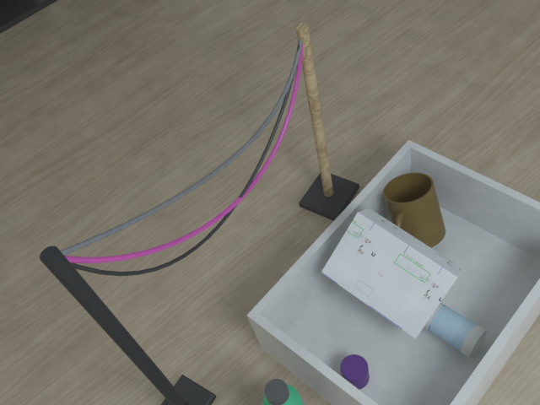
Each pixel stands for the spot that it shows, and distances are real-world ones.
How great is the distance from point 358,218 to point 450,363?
0.846ft

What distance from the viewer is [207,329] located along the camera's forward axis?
39.37 inches

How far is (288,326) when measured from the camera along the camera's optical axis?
96.4 centimetres

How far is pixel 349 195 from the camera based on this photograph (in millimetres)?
1094

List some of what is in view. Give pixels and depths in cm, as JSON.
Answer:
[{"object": "bottle", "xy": [456, 330], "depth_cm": 87.6}, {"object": "cylinder", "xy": [355, 370], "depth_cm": 87.3}]

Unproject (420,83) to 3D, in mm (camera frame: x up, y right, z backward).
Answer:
(244, 310, -1251)

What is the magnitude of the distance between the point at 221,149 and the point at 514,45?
2.130ft

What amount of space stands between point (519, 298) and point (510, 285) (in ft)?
0.080

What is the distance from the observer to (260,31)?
144.8 cm

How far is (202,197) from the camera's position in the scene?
1172mm

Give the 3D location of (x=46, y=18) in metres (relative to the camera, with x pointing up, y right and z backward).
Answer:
(0.496, -0.604, -1.644)

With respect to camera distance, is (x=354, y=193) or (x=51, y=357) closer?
(x=51, y=357)

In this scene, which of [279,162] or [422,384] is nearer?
[422,384]

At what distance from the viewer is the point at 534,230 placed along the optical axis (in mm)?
928

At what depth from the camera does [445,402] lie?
2.829 feet

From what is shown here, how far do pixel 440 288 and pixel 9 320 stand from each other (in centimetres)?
74.5

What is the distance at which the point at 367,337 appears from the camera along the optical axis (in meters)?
0.941

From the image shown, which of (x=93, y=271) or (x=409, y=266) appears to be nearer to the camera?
(x=93, y=271)
